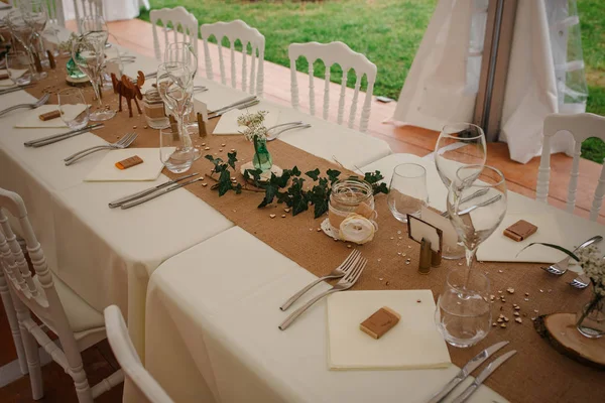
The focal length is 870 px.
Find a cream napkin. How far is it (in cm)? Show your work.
Pixel: (393, 344)
Opposite edges: (328, 326), (443, 338)
Size in pixels = √((443 − 328)² + (338 − 326)²) = 116 px
Physical size ≈ 16.6 cm
Depth = focal length × physical size ÷ size in pixels = 870 × 16.6 ÷ 116 = 124.5 cm
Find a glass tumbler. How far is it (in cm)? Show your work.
Pixel: (464, 308)
Opposite edges: (461, 347), (467, 269)
Size in pixels = √((467 − 461)² + (347 − 269)²) = 78 px
Physical size ≈ 11.2 cm
Depth = focal length × physical size ÷ size in pixels = 870 × 11.2 ÷ 78 = 124.9 cm
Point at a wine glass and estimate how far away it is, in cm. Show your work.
Pixel: (455, 157)
Opposite edges: (448, 258), (462, 123)
Size in pixels = √((462 − 448)² + (258 − 123)²) = 136 px
Physical size ≈ 22.1 cm
Depth = focal length × physical size ÷ size in pixels = 870 × 22.1 ÷ 136 = 141.4 cm
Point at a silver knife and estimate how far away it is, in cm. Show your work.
Pixel: (147, 191)
Opposite edges: (109, 206), (197, 172)
Size in pixels = √((197 − 109)² + (206 − 172)²) = 94 px
Physical size ≈ 17.1 cm
Depth = focal length × physical size ÷ size in pixels = 870 × 17.1 ÷ 94 = 158.3 cm
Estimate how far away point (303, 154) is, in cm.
176.7
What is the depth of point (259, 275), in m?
1.384
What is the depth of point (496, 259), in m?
1.386
